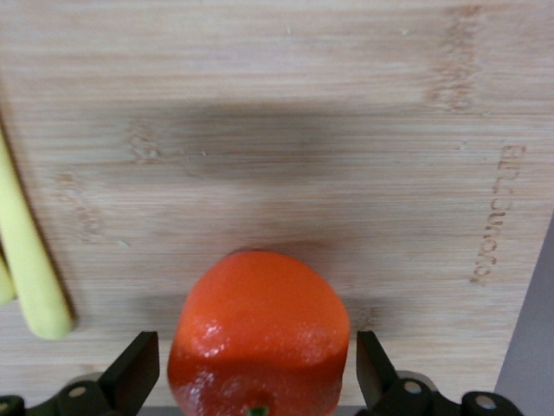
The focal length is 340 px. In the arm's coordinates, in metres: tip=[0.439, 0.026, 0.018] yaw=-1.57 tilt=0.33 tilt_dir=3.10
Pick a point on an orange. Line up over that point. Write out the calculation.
Orange: pixel (260, 330)
Where the gripper would land: (258, 337)
Offset right in the picture: about 0.005 m
Offset up in the picture: about 0.042 m
Picture right, in the arm's axes = (cos(yaw), sin(yaw)) = (cos(-1.57), sin(-1.57)) = (0.001, -1.000)
Picture up, in the arm's axes = (-sin(yaw), cos(yaw)) = (1.000, 0.001)
Move = offset right * picture right + offset up * picture up = 0.005 * (0.001, -1.000) + 0.042 * (1.000, 0.001) = (0.042, -0.005) m
Target = tip + move = (0.439, 0.026) + (0.042, -0.005) = (0.481, 0.021) m
Distance to move = sqrt(0.042^2 + (-0.005)^2) = 0.042 m
Lined up before moving (within 0.02 m)? 0.042 >= 0.02, so no
